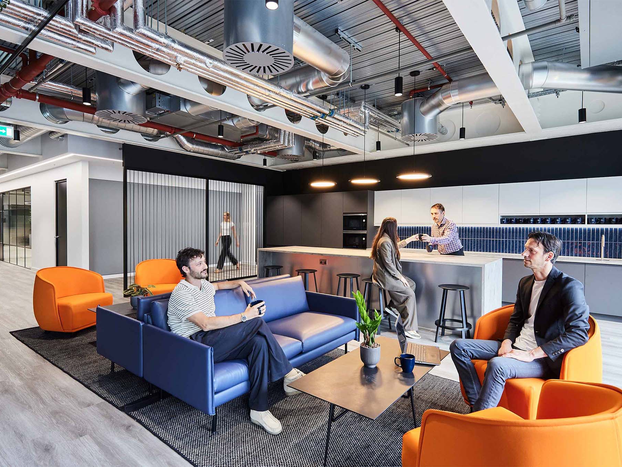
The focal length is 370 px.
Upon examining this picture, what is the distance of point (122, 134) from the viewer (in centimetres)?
736

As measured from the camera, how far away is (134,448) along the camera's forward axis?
248 centimetres

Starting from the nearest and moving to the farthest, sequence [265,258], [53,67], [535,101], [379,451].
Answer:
[379,451]
[53,67]
[535,101]
[265,258]

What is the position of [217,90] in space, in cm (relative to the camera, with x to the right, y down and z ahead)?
(-115, -177, 464)

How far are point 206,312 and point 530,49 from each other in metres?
4.67

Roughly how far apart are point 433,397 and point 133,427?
2.37 m

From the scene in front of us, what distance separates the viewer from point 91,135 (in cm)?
715

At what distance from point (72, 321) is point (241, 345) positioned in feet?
10.3

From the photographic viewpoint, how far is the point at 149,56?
329cm

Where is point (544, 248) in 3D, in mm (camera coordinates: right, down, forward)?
(1647, 104, 2594)

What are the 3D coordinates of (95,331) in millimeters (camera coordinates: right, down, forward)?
(-2869, 1304, 5013)

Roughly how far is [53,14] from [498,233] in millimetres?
7067

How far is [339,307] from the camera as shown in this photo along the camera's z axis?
14.0ft

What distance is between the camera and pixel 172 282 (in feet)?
20.0

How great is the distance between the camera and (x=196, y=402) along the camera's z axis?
103 inches

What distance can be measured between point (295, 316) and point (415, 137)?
3.20m

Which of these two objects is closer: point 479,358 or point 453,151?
point 479,358

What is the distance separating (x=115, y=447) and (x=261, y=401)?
3.23 ft

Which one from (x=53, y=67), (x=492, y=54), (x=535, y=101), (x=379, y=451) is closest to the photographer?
(x=379, y=451)

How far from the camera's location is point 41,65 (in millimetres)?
3716

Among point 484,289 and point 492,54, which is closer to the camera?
point 492,54

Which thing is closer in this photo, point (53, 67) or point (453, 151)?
point (53, 67)

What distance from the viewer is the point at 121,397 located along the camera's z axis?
319 centimetres
